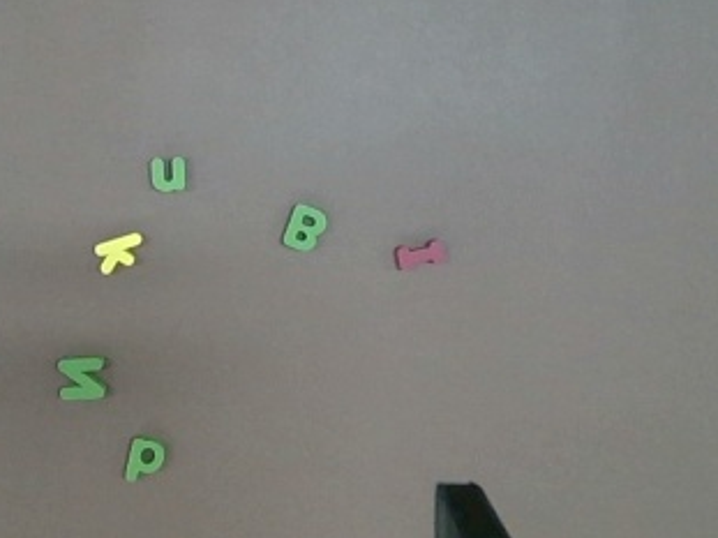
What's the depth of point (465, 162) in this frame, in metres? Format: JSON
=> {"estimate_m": 0.642}
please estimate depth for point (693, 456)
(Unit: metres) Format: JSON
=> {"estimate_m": 0.696}
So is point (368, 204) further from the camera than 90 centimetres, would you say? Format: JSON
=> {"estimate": false}
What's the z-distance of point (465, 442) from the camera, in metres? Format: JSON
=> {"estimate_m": 0.673}
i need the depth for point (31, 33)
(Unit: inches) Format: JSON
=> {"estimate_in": 23.1}
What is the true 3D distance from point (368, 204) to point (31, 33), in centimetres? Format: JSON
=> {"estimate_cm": 26.6}
